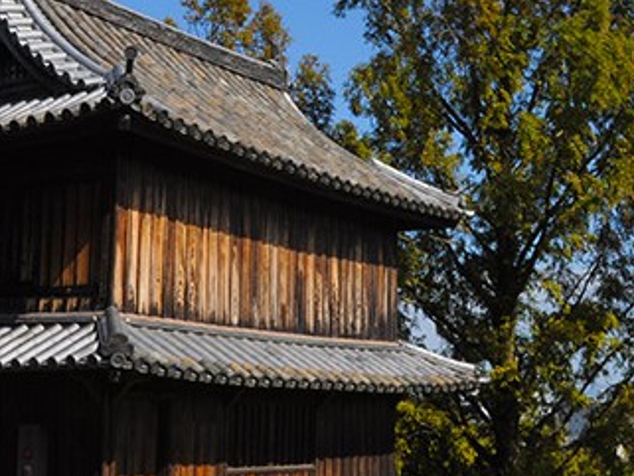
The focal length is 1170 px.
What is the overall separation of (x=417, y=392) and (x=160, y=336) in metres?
5.49

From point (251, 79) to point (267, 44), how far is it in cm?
1139

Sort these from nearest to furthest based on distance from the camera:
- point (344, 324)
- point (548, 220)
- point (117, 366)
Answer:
point (117, 366)
point (344, 324)
point (548, 220)

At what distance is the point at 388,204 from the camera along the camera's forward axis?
737 inches

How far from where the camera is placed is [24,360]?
42.3 ft

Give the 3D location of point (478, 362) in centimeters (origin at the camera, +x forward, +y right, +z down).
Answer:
(2471, 339, 261)

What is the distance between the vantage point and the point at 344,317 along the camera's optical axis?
18.8 metres

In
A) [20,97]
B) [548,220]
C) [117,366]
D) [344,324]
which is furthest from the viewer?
[548,220]

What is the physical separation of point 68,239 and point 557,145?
1222 cm

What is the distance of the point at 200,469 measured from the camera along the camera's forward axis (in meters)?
15.2

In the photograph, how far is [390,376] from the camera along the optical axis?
57.6ft

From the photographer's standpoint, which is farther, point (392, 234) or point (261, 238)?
point (392, 234)

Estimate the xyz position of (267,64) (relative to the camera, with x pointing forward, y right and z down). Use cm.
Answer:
(2216, -95, -332)

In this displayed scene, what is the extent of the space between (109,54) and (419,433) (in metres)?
12.7

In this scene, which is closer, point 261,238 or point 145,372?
point 145,372

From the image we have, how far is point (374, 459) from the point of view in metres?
19.1

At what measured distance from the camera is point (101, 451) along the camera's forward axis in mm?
13608

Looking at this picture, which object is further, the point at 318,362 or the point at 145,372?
the point at 318,362

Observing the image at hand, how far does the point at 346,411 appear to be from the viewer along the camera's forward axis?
1844 centimetres

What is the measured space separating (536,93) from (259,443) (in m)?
11.5

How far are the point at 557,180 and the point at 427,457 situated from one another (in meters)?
6.73

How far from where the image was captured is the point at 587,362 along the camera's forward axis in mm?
23691

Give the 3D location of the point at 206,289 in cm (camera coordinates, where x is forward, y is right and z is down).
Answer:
(1581, -151, 70)
